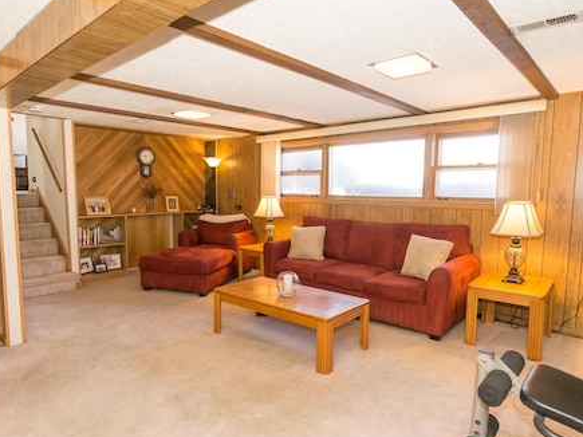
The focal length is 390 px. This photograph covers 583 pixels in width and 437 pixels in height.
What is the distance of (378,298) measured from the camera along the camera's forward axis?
147 inches

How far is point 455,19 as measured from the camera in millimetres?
2043

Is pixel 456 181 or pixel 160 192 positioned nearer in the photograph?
pixel 456 181

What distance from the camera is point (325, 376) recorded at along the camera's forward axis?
2.75m

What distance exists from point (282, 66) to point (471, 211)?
2.59 meters

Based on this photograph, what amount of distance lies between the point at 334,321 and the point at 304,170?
3.17 m

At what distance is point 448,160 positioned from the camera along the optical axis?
14.3 ft

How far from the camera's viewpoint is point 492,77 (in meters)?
3.03

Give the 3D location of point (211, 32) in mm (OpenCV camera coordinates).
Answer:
(-442, -1018, 2178)

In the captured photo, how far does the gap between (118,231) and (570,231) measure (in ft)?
18.7

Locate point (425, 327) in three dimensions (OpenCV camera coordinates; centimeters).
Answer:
(118, 97, 346)

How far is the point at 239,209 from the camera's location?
6473 mm

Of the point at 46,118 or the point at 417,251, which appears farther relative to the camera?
the point at 46,118

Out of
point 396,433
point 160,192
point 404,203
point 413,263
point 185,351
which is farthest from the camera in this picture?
point 160,192

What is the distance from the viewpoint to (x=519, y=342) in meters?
3.40

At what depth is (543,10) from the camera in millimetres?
1937

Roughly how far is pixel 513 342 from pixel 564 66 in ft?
7.28

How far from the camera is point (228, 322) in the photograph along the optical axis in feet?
12.6

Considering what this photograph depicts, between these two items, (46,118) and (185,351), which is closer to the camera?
(185,351)

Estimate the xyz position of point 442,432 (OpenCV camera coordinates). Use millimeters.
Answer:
(826, 1167, 2129)

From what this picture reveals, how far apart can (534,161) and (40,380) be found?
443 centimetres

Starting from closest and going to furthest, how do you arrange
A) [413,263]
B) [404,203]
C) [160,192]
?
[413,263]
[404,203]
[160,192]

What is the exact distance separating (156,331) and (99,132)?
351 centimetres
